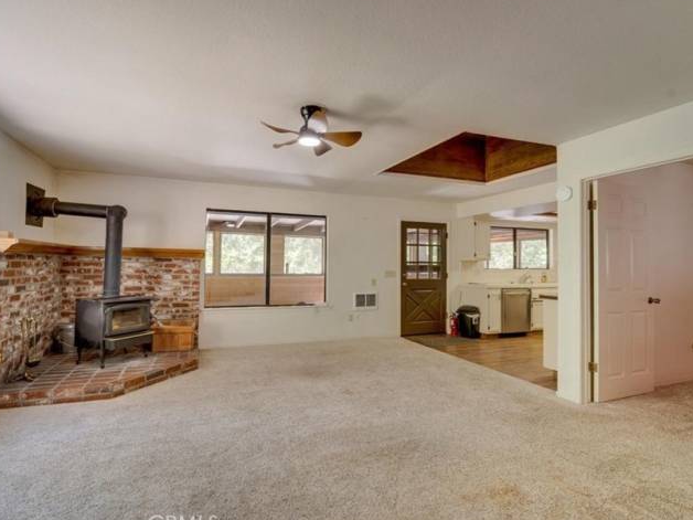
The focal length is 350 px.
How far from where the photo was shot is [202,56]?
1.96m

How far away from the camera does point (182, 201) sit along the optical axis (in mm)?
4933

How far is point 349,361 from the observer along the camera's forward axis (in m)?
4.52

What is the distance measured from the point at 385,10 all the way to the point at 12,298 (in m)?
4.00

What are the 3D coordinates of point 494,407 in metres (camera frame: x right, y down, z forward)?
(1.27, 1.28, 3.12)

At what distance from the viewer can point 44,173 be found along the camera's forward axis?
4.00m

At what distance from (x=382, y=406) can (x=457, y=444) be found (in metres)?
0.77

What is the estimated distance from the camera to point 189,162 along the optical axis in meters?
4.06

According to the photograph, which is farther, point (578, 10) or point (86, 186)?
point (86, 186)

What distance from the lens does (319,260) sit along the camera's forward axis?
7830 mm

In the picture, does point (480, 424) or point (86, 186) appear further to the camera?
point (86, 186)

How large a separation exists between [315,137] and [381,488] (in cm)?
234

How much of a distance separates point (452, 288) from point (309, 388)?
4.09 meters

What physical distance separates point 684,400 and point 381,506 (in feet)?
11.1

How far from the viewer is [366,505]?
1812 mm

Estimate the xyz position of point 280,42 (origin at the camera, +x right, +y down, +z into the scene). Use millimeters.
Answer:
(-359, -1167, 1845)

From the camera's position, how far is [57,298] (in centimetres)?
420

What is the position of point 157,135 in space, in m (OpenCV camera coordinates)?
(-1.80, -1.18, 3.18)

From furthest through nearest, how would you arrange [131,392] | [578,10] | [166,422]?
[131,392]
[166,422]
[578,10]

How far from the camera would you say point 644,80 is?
2.32 meters

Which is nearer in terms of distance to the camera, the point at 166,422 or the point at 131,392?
the point at 166,422

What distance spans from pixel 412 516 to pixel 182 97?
296 cm

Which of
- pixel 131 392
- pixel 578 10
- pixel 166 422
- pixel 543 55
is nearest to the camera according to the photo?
pixel 578 10
